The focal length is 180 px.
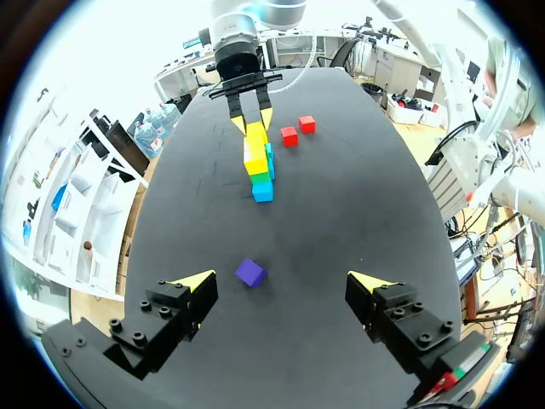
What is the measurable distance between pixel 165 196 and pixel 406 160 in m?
0.57

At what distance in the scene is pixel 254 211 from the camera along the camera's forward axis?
313 millimetres

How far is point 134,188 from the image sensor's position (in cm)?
130.8

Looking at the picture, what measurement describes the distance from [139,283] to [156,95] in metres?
3.04

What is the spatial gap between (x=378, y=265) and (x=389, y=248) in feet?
0.12

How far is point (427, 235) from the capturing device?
244 millimetres

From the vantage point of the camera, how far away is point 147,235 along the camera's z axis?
319mm

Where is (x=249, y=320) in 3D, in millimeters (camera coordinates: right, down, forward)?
(-46, 167, 226)

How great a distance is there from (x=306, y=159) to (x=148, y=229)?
0.38 metres

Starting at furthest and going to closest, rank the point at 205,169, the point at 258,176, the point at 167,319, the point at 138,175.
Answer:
1. the point at 138,175
2. the point at 205,169
3. the point at 258,176
4. the point at 167,319

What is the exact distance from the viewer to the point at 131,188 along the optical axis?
51.35 inches

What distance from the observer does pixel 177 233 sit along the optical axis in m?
0.31

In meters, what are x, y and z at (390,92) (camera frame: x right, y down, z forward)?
(1.229, -1.300, 1.417)

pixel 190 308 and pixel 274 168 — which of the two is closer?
pixel 190 308

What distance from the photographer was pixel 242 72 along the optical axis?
0.24m

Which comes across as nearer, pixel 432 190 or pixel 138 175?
pixel 432 190

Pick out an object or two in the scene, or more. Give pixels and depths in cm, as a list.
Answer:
- purple cube (250, 273): 23.5 cm

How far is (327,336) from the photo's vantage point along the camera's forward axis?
201 mm
